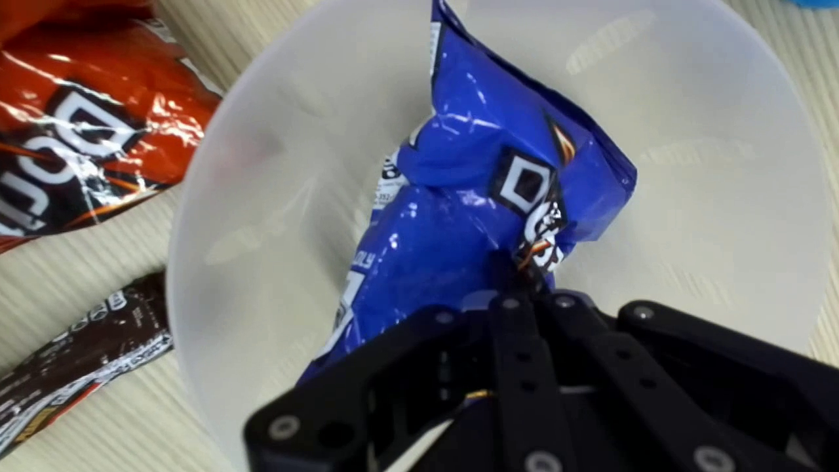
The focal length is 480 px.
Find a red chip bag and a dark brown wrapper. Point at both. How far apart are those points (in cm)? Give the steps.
Red chip bag: pixel (109, 100), depth ≈ 15.0 cm
Dark brown wrapper: pixel (118, 338), depth ≈ 20.3 cm
Offset in the image plane ≈ 9.1 cm
Depth offset = 20.3 - 15.0 = 5.3 cm
Distance = √(offset in the image plane² + depth offset²) = √(9.1² + 5.3²) = 10.5 cm
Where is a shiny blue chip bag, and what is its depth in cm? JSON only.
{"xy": [508, 176], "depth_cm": 14.2}
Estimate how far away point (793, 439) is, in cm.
9.2
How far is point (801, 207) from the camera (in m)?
0.16
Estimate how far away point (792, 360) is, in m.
0.10
